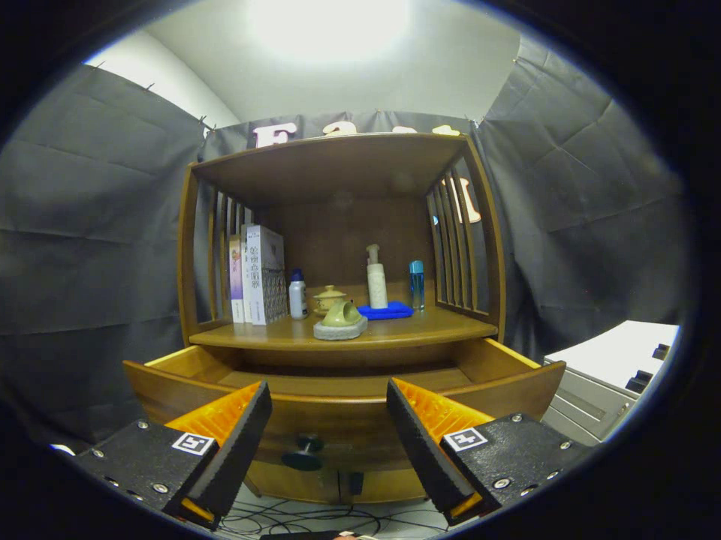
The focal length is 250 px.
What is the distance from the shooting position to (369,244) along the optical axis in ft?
2.349

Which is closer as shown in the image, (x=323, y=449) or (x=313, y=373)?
(x=323, y=449)

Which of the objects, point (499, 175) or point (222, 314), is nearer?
point (222, 314)

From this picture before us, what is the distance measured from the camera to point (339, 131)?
1168 millimetres

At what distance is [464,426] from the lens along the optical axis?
0.079 metres

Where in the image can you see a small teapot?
[330,298]

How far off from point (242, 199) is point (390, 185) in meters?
0.400

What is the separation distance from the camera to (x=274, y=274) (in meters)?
0.578

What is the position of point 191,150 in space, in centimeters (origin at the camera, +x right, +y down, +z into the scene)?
(-90.2, -79.5, 97.0)

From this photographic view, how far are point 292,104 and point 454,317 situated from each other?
2.360 meters

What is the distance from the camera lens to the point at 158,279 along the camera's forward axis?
772mm

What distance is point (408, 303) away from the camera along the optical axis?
2.303 feet

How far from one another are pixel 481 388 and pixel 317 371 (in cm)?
38.2

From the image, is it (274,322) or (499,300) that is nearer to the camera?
(499,300)

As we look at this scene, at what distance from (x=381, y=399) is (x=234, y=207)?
0.610 m

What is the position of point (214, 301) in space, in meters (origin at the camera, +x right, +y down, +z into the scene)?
(-0.307, 0.075, 0.452)

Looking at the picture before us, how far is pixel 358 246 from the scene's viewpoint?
2.349ft

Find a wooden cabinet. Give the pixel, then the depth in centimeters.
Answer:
(339,224), 72.0 centimeters

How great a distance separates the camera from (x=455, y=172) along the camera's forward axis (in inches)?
18.04
